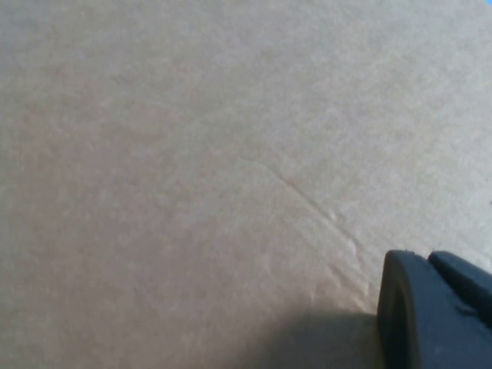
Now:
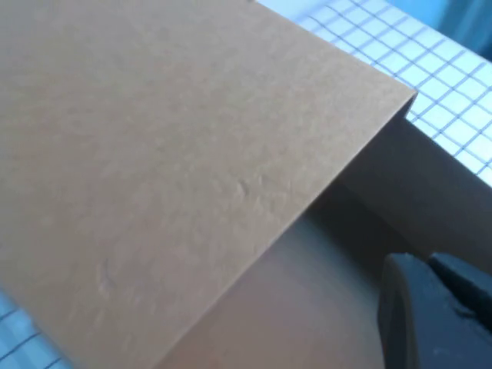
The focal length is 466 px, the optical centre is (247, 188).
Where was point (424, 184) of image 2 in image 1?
out of view
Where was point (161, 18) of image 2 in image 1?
out of view
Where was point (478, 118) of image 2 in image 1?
out of view
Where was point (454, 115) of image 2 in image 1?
out of view
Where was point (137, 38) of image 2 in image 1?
out of view
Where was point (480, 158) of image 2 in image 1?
out of view
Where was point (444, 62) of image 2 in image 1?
out of view
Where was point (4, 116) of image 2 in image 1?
out of view
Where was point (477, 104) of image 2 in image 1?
out of view
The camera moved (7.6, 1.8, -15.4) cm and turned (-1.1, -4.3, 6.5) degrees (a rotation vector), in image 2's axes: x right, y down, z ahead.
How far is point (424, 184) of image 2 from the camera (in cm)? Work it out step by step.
In image 1: out of view, so can't triangulate
Depth by eye ≈ 43.6 cm
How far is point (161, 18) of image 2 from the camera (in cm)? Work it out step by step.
In image 1: out of view, so can't triangulate
Depth by eye ≈ 36.8 cm
